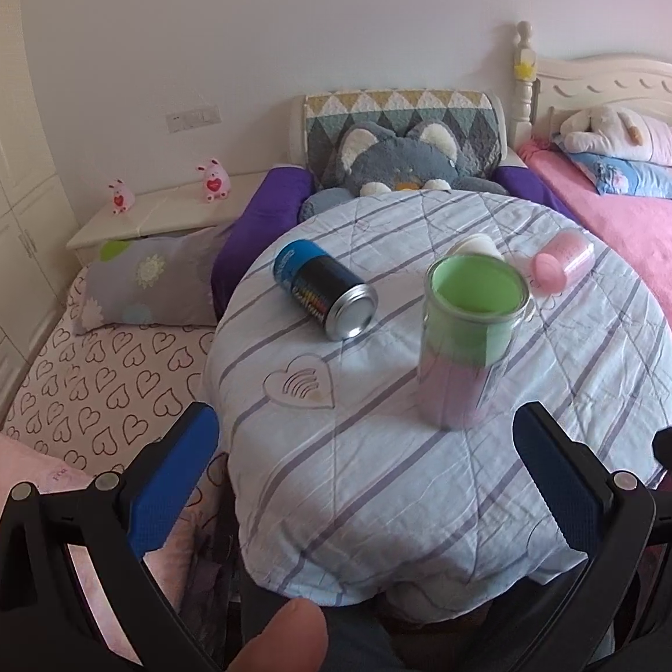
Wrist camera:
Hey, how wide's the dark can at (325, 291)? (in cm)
6.0 cm
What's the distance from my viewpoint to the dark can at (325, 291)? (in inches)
13.1 in
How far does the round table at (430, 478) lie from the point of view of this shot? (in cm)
24.5 cm
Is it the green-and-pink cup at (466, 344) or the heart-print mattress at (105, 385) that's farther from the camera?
the heart-print mattress
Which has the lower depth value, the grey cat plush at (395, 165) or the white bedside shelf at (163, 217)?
the grey cat plush
